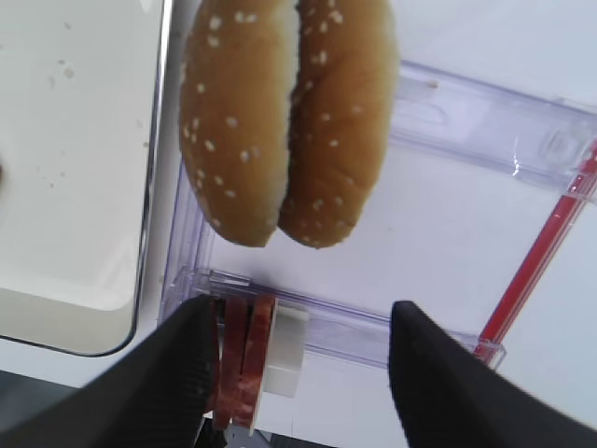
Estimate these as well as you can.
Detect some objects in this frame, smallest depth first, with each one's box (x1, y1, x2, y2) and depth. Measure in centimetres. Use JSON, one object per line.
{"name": "sesame hot dog bun", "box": [179, 0, 299, 246], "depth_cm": 10.2}
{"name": "sesame hot dog bun", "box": [279, 0, 399, 248], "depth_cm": 11.4}
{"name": "white enamel tray", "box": [0, 0, 164, 355], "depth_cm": 19.4}
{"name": "clear plastic organizer", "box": [161, 63, 597, 367], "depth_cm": 20.4}

